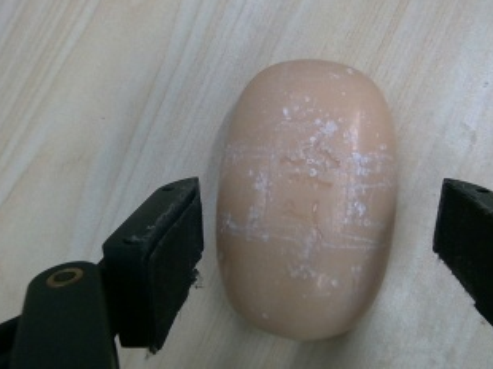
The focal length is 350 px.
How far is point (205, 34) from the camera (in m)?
0.137
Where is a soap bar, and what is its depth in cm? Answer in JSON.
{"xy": [307, 201], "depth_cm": 10.5}
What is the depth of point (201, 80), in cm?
13.6
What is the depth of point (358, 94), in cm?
11.2
